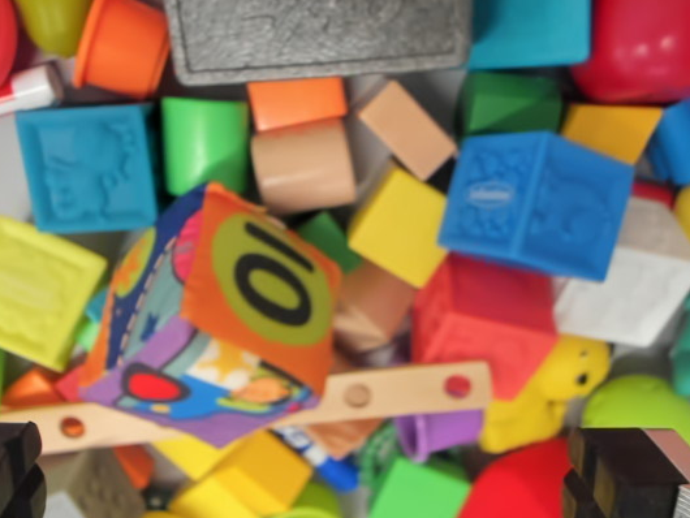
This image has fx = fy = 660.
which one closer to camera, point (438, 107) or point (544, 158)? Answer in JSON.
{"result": "point (544, 158)"}
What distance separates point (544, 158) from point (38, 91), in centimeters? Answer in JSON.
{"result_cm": 23.7}
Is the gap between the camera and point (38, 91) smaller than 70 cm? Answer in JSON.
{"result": true}
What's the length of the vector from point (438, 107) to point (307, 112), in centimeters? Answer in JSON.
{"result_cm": 7.0}
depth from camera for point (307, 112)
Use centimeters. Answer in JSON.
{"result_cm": 32.4}
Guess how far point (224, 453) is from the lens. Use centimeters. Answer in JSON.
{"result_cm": 37.4}
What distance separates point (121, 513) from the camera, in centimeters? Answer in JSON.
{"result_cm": 35.5}
